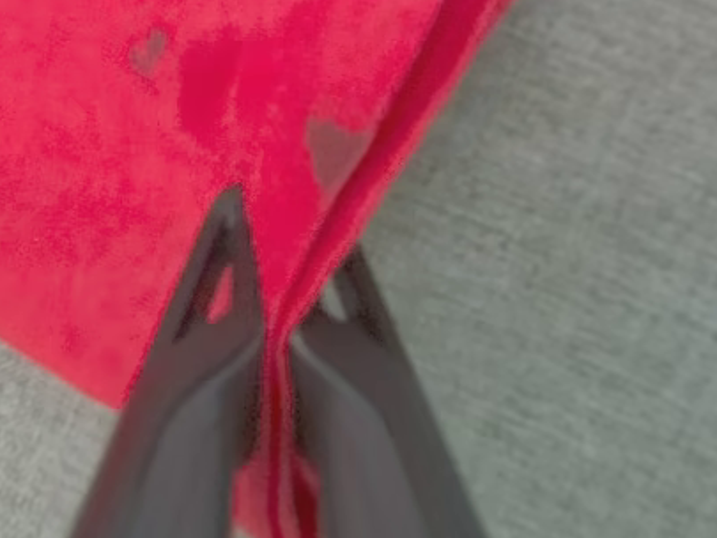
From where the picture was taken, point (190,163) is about 12 cm away.
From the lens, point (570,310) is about 12 cm away.
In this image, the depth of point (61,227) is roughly 12 cm.
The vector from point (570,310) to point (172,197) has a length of 6 cm.
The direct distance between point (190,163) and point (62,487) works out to 5 cm.
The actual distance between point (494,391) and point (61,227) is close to 7 cm.
